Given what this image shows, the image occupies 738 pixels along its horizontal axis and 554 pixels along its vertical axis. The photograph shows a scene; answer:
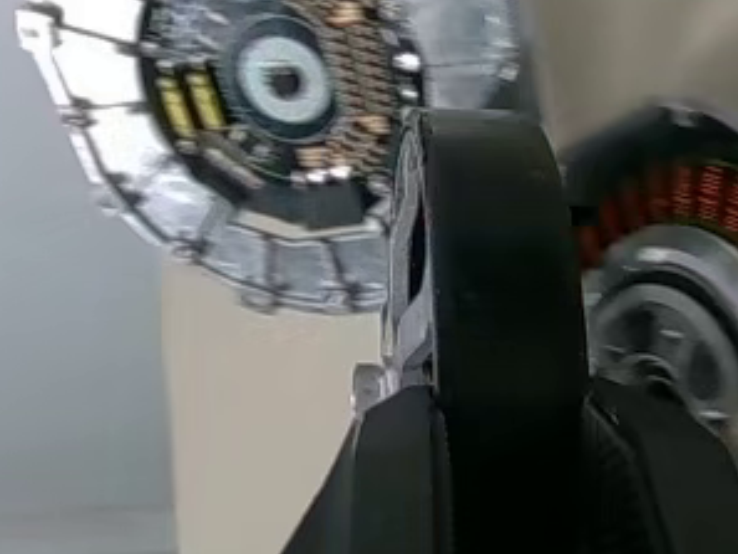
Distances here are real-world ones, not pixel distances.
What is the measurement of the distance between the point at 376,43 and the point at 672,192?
0.053m

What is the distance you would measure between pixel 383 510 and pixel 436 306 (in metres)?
0.024

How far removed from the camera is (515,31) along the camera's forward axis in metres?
0.147

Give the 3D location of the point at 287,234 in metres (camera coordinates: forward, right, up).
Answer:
(0.184, -0.015, 0.008)

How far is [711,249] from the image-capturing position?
128 mm

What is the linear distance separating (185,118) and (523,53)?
63 mm

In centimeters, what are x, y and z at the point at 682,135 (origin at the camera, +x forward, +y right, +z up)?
(13.2, 4.2, 1.9)

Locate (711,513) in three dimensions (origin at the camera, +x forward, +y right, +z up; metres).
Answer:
(0.070, 0.025, -0.017)

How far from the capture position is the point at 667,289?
0.136m

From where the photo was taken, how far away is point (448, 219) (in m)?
0.094

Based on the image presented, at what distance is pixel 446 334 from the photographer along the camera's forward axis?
3.44 inches

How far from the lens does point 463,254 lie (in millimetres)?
91

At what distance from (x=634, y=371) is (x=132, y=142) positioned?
0.099 meters

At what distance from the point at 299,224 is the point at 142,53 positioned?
41 millimetres

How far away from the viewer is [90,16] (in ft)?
0.551

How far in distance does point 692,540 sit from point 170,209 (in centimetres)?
13.8

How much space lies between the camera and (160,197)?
0.187 metres

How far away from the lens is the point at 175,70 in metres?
0.172
